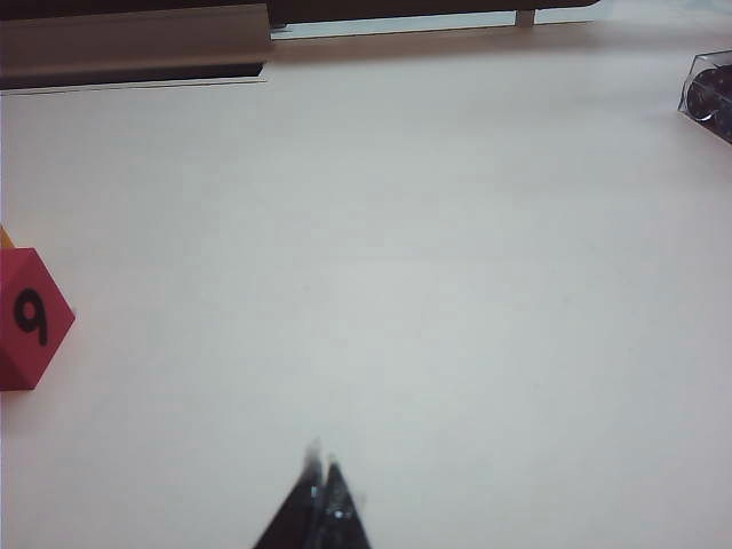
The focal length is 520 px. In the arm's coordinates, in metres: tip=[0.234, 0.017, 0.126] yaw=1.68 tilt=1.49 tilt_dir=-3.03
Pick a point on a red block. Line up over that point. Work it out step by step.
Red block: at (37, 317)
Spot straight below the gripper: below the picture
Error right in the picture: about -0.171 m
Error up in the picture: about 0.144 m
Picture right, in the arm's axes = (cos(yaw), sin(yaw)) = (cos(1.68), sin(1.68)) = (-0.109, 0.994)
Picture up, in the arm's axes = (-sin(yaw), cos(yaw)) = (-0.994, -0.109)
Move = error right * picture right + error up * picture up = -0.171 * (-0.109, 0.994) + 0.144 * (-0.994, -0.109) = (-0.124, -0.186) m
Target = tip + move = (0.234, 0.017) + (-0.124, -0.186) = (0.110, -0.169) m
Length of the move = sqrt((-0.124)^2 + (-0.186)^2) = 0.224 m
Lined up to begin with (within 0.02 m)? 0.224 >= 0.02, so no
